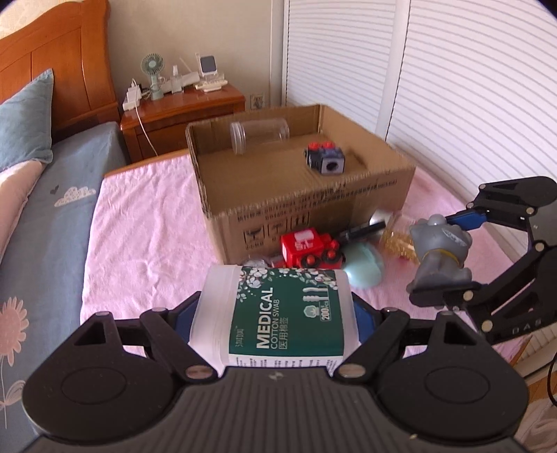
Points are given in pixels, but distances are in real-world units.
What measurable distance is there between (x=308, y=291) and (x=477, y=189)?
0.584 m

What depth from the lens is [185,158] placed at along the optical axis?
16.86 inches

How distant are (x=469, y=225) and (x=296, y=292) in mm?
174

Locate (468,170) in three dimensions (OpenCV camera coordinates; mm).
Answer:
(453, -151, 477)

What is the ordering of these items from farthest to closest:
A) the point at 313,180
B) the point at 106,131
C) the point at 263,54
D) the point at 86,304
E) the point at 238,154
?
the point at 263,54, the point at 106,131, the point at 238,154, the point at 313,180, the point at 86,304

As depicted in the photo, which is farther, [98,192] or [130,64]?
[130,64]

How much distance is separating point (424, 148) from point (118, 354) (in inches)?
28.99

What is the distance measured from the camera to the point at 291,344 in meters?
0.108

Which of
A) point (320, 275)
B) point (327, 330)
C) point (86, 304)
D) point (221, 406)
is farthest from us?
point (86, 304)

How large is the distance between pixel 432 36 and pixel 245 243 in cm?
64.7

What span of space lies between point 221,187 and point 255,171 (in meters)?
0.059

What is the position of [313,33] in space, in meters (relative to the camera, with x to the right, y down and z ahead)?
(0.155, -0.840, 0.841)

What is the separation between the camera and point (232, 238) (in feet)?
0.782

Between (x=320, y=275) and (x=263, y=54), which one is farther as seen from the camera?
(x=263, y=54)

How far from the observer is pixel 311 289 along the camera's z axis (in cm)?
12.9

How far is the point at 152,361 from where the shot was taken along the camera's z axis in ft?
0.197

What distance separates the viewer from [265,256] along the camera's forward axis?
0.277 meters

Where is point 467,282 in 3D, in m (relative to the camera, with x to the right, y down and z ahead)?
(0.124, 0.031, 0.134)

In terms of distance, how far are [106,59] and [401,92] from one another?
1.051m

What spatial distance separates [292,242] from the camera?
0.819ft

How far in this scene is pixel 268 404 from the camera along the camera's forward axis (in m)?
0.049

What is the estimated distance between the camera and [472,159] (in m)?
0.456
